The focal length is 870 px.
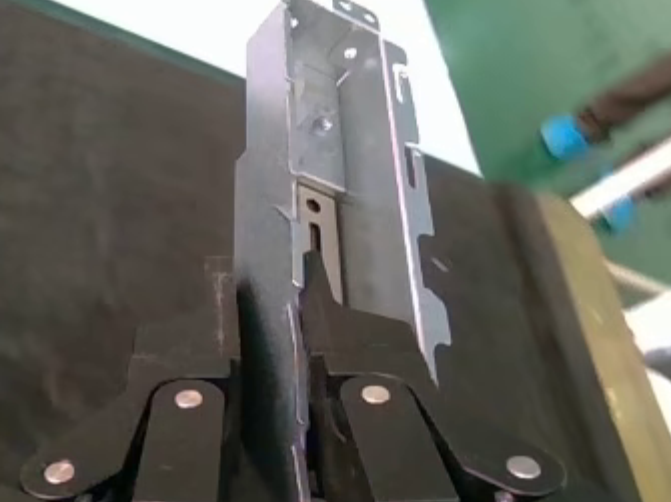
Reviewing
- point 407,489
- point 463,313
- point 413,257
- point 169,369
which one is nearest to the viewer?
point 407,489

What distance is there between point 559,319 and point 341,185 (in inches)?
7.44

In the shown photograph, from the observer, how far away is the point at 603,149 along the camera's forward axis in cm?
251.5

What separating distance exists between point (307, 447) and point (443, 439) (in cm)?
3.2

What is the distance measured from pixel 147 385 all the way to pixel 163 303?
10.8 centimetres

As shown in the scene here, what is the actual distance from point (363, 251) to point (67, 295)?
80 mm

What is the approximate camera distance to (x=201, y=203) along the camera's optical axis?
262 millimetres

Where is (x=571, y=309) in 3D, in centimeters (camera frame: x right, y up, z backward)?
(9.1, -2.3, -35.8)

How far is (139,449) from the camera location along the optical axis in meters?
0.114

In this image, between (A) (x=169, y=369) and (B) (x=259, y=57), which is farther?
(B) (x=259, y=57)

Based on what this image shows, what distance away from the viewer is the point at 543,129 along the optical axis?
257.9cm

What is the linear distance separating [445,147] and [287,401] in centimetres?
47.0

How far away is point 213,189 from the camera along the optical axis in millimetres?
269

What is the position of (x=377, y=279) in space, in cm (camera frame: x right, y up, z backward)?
(0.8, -0.6, -17.3)

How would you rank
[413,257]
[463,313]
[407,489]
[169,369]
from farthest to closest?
[463,313] > [413,257] > [169,369] > [407,489]

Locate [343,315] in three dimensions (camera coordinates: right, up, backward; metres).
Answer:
(0.001, -0.011, -0.150)

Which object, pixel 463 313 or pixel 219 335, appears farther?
pixel 463 313

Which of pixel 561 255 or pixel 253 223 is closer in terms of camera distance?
pixel 253 223

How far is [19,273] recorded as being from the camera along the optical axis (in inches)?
8.01

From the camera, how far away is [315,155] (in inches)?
7.40

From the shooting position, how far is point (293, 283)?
0.518ft

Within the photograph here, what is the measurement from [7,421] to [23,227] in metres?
0.053

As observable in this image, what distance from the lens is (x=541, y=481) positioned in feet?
0.355
